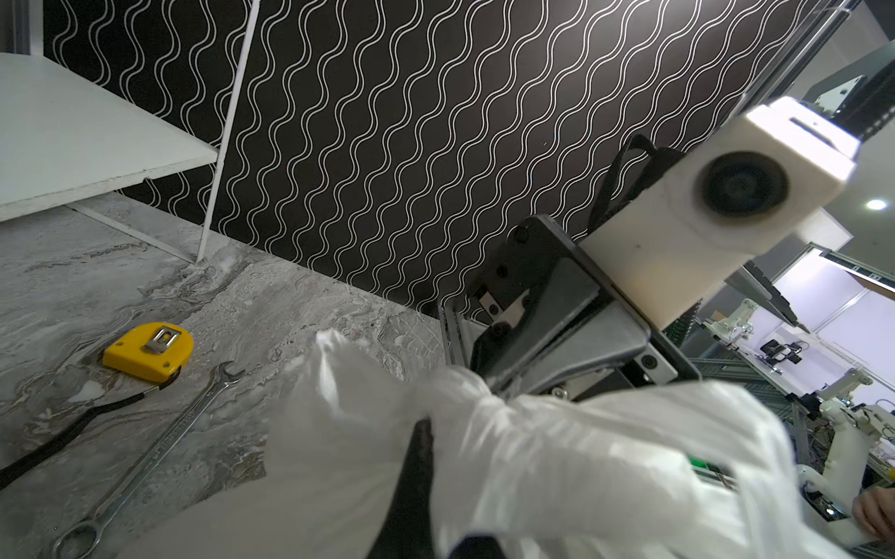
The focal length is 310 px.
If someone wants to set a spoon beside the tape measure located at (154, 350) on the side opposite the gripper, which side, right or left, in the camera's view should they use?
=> Left.
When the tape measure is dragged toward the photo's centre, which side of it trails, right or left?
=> Left.
